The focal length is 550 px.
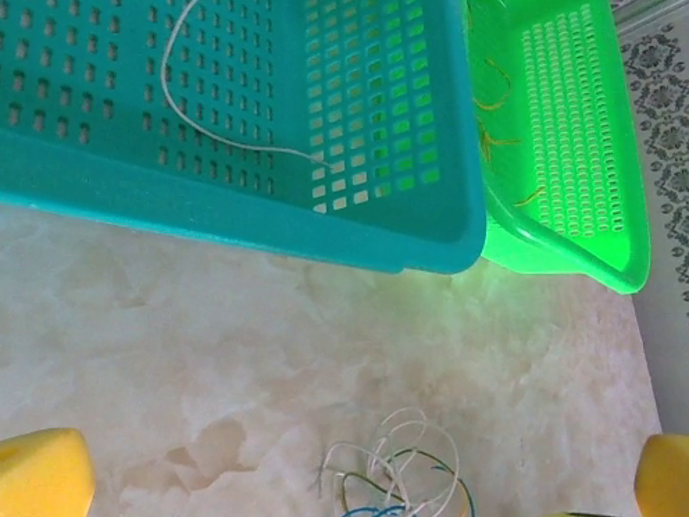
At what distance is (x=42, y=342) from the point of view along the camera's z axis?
0.699 feet

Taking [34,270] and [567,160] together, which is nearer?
[34,270]

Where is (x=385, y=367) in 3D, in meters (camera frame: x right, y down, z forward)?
(0.026, 0.068, 0.339)

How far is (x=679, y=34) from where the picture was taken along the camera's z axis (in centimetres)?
70.9

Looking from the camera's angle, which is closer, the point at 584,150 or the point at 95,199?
the point at 95,199

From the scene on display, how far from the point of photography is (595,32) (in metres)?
0.520

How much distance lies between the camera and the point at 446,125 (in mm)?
265

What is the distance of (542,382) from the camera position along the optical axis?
466 millimetres

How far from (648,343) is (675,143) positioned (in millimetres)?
269

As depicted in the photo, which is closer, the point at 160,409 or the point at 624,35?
the point at 160,409

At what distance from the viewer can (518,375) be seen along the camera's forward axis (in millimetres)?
442

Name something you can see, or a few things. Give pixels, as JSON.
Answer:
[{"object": "white wire", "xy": [164, 67]}, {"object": "cables", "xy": [396, 513]}]

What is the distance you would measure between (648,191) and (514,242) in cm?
48.3

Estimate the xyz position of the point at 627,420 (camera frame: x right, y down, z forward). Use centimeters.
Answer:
(30.2, 17.3, 57.2)

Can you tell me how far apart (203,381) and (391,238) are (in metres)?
0.116

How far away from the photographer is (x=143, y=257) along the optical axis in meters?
0.249

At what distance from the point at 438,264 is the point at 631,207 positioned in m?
0.310

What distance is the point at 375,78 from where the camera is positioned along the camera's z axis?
0.296 meters
